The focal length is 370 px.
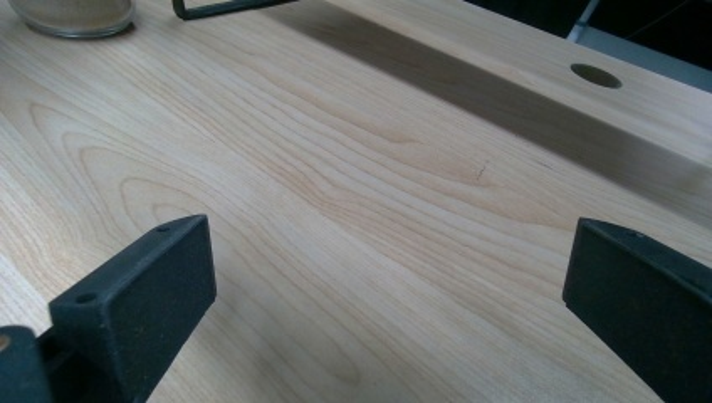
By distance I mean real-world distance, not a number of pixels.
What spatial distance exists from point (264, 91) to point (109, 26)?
86 millimetres

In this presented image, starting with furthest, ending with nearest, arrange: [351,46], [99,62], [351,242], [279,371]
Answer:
[351,46], [99,62], [351,242], [279,371]

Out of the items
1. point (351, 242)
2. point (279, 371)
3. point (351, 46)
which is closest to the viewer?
point (279, 371)

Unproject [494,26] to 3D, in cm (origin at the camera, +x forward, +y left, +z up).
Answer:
(31.1, -11.9, 15.0)

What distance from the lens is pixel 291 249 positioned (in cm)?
10.6

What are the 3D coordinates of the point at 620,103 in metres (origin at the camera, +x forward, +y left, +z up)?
(0.238, -0.174, 0.064)

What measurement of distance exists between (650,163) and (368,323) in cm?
18.1

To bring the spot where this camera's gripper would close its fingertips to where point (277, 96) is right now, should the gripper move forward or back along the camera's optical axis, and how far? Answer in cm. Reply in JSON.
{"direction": "forward", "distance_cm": 5.3}

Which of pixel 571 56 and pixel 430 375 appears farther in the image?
pixel 571 56

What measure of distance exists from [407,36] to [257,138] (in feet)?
0.54

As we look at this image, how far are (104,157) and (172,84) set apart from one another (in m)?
0.05

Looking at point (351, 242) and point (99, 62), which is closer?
point (351, 242)

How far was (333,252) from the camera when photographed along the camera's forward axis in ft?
0.35

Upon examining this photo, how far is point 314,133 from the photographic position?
0.492 feet

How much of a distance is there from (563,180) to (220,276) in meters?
0.14

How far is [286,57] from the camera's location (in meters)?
0.20

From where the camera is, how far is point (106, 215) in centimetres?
10.3

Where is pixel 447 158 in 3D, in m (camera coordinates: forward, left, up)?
(0.155, -0.039, 0.018)

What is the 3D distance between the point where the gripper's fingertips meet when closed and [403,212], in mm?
16

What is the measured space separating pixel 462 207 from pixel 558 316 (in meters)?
0.05

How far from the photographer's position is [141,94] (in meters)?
0.15

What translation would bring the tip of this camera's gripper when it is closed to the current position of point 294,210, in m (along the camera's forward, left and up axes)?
(0.005, 0.028, 0.003)

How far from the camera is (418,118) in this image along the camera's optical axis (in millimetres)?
175

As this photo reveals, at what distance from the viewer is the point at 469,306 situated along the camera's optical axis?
4.07 inches

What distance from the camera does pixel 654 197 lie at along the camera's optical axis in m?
0.16

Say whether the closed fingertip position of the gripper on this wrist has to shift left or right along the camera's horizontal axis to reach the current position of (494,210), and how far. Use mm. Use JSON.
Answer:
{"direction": "right", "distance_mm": 43}

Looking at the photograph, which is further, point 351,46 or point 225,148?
point 351,46
